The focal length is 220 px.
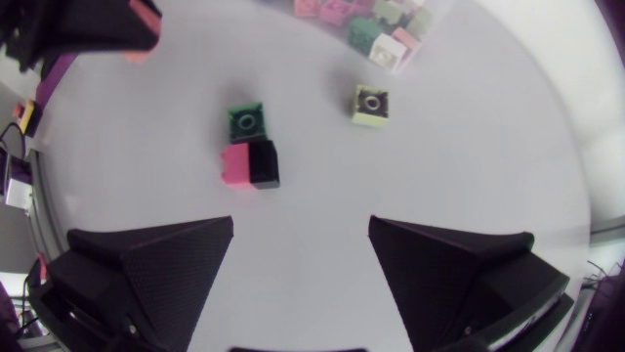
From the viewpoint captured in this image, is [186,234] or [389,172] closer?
[186,234]

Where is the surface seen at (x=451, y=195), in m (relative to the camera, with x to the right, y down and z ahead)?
(0.149, 0.031, 0.187)

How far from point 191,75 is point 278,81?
4.16 inches

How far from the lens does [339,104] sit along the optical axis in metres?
0.21

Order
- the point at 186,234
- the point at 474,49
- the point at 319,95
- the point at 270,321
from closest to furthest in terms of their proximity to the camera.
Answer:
the point at 186,234 → the point at 270,321 → the point at 319,95 → the point at 474,49

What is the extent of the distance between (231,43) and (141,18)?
16.3cm

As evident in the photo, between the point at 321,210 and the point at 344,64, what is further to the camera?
the point at 344,64

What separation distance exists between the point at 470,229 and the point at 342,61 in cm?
22.9

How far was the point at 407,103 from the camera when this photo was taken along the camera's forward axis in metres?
0.21

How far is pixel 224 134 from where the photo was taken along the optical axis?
0.20 m

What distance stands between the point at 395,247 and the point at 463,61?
1.005 ft

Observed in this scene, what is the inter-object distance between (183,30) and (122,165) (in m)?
0.20

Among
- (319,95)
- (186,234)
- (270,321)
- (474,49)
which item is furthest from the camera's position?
(474,49)

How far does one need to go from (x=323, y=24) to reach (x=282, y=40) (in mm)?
54

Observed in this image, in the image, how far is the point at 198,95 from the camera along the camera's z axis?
0.696 feet

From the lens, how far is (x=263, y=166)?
0.530 feet

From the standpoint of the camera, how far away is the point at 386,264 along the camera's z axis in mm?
92

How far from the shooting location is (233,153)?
0.539ft

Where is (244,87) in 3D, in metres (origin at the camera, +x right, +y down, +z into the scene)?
(-0.061, -0.080, 0.214)

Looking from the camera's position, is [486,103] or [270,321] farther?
[486,103]

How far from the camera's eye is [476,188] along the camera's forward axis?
189 millimetres

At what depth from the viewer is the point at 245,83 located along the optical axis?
0.21 metres

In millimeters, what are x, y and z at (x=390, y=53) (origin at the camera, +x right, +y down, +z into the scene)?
(89, -115, 196)
